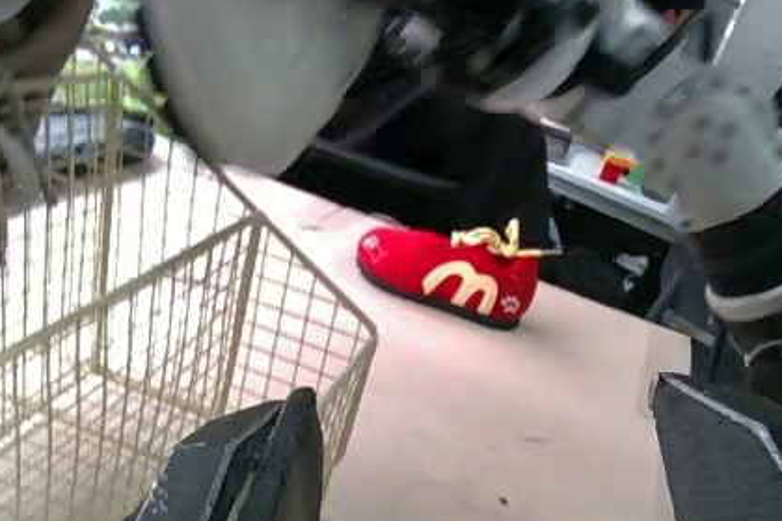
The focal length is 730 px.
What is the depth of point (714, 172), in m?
0.306
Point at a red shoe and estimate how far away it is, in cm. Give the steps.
Position in the image: (473, 274)
Endpoints: (376, 229), (537, 286)
Size in the image = sqrt((537 - 376)**2 + (286 - 229)**2) = 171 px
Actual size ~ 14.6 cm
Depth = focal length * actual size / size in the image = 730 * 14.6 / 171 = 62.3 cm
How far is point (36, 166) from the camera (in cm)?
24.0
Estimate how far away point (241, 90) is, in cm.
18.7
